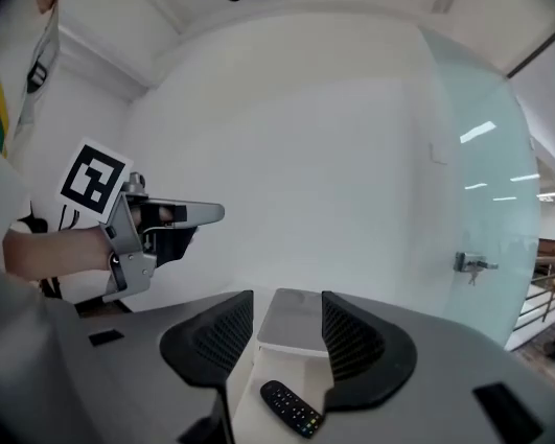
Query: Which of these two is further from the camera: the spot at <291, 197>, the box at <288, 324>?
Result: The spot at <291, 197>.
Query: Which of these two is further from the camera: the spot at <263, 78>, the spot at <306, 349>?
Result: The spot at <263, 78>.
Query: Which of these two is further from the camera: the spot at <391, 178>, the spot at <306, 323>?
Result: The spot at <391, 178>.
Query: Which of these two is further from the camera: the spot at <176, 194>, the spot at <428, 192>?
Result: The spot at <176, 194>.
Query: Calculate the distance from the box at <288, 324> to the spot at <428, 192>. I need it in cm.
Result: 70.9cm.
Query: How far is the spot at <306, 323> located from the spot at <176, 194>? I need it in cm.
Result: 86.4cm.
